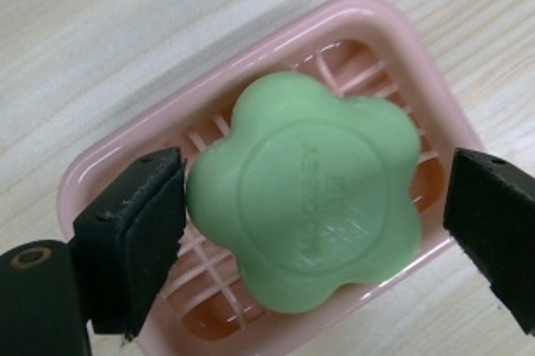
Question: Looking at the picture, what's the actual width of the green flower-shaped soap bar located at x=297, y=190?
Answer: Around 6cm across.

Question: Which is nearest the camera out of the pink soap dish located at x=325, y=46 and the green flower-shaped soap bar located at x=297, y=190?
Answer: The green flower-shaped soap bar sits closer.

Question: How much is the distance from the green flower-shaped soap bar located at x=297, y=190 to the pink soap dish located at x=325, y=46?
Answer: 5cm or so.

